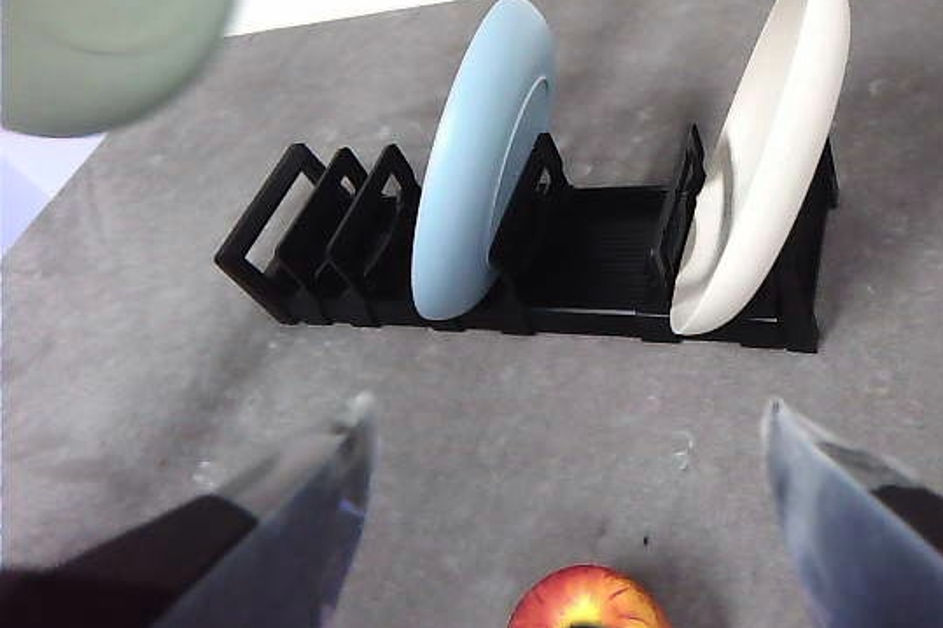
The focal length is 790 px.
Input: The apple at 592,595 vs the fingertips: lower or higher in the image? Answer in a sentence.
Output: In the image, the apple at 592,595 appears lower than the fingertips.
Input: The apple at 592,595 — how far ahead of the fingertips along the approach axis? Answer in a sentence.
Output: To be level with the apple at 592,595, the gripper must still advance 5.7 inches.
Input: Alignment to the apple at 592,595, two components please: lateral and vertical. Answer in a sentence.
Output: In the plane at right angles to the fingers, the tool must move to align with the apple at 592,595 by 0.3 inches right and 6.9 inches down.
